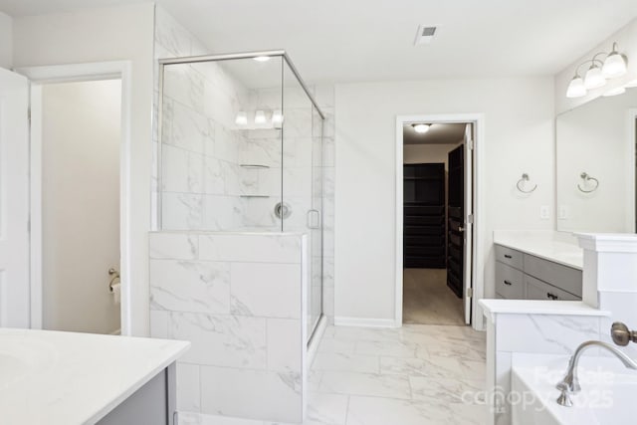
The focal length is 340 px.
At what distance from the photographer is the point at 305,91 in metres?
2.62

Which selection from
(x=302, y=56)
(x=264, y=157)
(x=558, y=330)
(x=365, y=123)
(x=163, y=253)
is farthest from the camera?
(x=365, y=123)

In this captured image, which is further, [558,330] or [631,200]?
[631,200]

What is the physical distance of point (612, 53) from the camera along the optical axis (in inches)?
89.3

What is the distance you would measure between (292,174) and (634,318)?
6.40ft

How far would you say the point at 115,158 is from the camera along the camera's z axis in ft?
9.86

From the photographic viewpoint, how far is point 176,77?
2.12 meters

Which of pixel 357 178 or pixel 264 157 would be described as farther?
pixel 357 178

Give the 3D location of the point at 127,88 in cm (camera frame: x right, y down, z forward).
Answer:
(-114, -74, 201)

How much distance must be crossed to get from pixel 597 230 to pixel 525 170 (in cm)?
80

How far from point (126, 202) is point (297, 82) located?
4.46ft

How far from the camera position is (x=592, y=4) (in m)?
2.03

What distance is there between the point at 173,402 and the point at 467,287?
308cm

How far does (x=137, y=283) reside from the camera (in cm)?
202

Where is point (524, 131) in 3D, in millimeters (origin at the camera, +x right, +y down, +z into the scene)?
(1901, -746, 3115)

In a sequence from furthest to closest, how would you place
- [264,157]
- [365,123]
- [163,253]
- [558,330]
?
1. [365,123]
2. [264,157]
3. [163,253]
4. [558,330]

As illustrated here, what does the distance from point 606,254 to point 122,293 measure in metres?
2.41

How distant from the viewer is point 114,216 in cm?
302

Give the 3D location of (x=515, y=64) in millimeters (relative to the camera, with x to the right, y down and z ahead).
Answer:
(1667, -1258, 2857)

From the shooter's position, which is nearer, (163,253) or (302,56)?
(163,253)

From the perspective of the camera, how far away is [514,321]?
131 cm

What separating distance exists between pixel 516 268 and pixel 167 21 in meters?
3.09

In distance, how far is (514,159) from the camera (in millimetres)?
3127
